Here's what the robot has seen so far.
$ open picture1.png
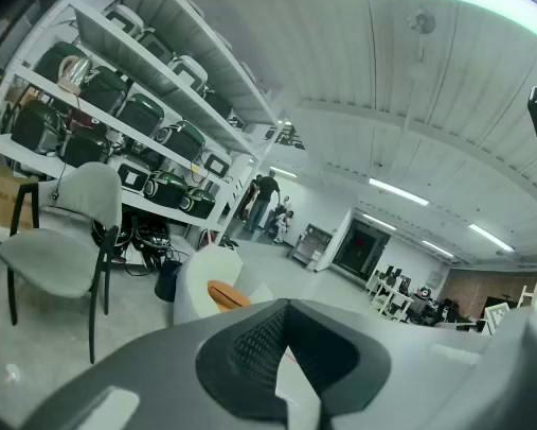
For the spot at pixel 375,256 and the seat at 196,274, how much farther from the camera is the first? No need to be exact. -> It's 4.1m farther away.
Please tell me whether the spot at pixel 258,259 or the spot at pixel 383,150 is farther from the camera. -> The spot at pixel 258,259 is the farther one.
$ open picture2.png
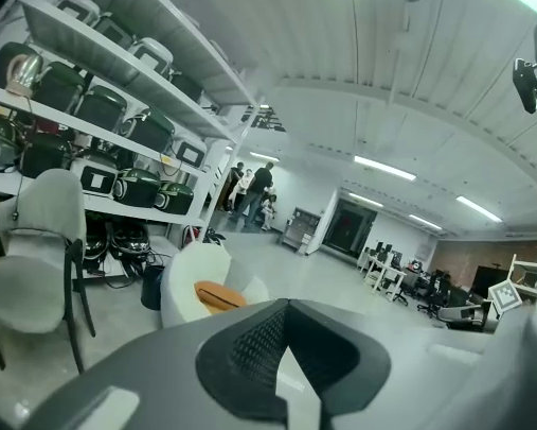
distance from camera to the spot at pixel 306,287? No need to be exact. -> The depth is 2.4m.
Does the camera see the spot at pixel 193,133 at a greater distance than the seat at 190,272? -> yes
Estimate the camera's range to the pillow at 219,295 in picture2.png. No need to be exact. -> Roughly 0.9m from the viewpoint.
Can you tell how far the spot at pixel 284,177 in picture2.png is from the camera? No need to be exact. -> I'd say 5.4m.
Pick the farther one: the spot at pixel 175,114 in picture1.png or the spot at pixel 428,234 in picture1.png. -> Probably the spot at pixel 428,234 in picture1.png.
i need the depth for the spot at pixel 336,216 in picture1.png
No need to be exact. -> Approximately 4.8m.
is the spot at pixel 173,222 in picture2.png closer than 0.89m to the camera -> no
